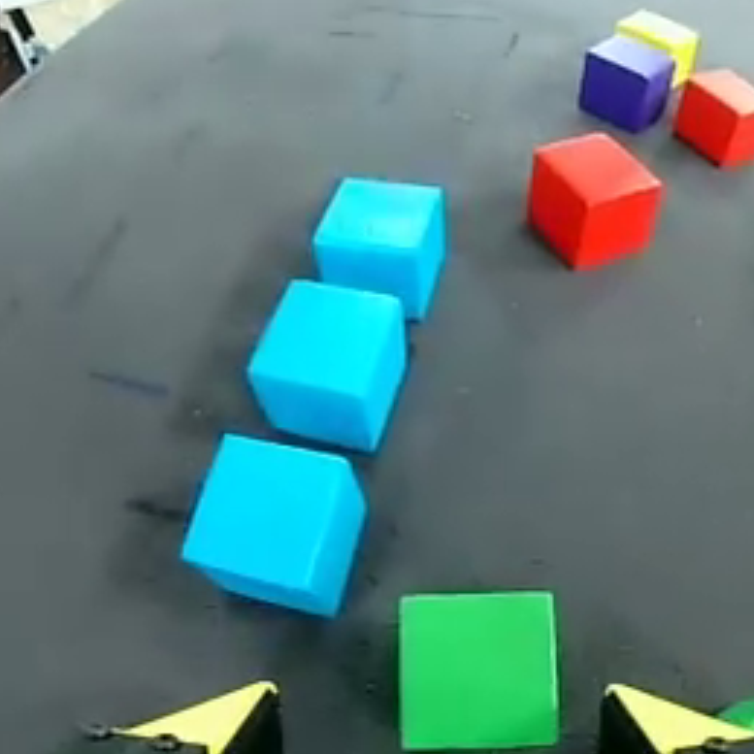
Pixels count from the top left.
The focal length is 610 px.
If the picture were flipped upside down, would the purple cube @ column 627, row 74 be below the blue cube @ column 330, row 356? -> Yes
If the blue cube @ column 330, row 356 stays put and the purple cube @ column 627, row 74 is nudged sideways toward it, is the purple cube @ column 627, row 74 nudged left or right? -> Left
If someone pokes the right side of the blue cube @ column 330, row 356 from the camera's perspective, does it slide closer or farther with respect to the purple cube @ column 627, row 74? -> Farther
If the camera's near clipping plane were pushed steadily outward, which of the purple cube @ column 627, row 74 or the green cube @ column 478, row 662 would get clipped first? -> The green cube
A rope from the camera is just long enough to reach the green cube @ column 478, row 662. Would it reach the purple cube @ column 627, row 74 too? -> No
